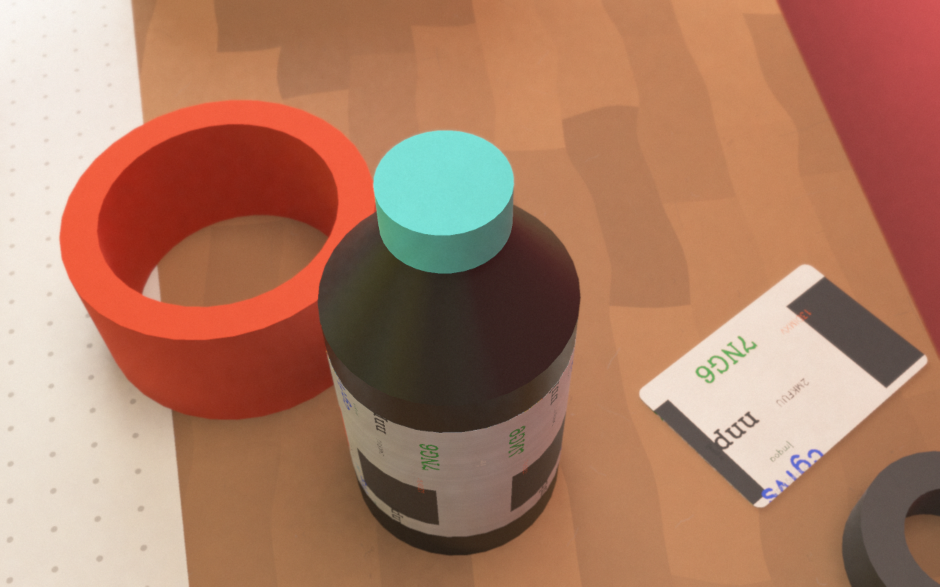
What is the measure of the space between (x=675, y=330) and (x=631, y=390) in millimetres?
30

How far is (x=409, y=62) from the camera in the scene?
0.432 m

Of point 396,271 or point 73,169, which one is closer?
point 396,271

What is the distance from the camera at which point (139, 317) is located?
29.8 cm

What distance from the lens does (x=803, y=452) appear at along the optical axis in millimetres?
322

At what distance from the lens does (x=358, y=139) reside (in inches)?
15.98

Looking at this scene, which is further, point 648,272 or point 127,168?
point 648,272

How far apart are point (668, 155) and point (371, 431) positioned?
0.650 ft

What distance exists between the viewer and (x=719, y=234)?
1.231ft

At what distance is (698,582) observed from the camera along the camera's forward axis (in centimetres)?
29.8

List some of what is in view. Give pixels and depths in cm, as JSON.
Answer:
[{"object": "card", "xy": [782, 383], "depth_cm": 33.7}, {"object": "bottle", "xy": [451, 347], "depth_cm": 22.6}]

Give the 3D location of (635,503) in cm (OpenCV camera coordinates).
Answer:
(5.1, 6.5, 31.3)

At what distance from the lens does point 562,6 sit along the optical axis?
45.3 centimetres

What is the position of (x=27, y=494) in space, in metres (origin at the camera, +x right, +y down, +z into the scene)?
(-0.139, 0.063, 0.317)

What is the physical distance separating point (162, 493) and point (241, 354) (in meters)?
0.055

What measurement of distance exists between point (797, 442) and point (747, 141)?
134 mm

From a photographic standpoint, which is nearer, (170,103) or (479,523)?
(479,523)

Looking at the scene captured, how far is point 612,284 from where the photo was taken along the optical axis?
36.2cm
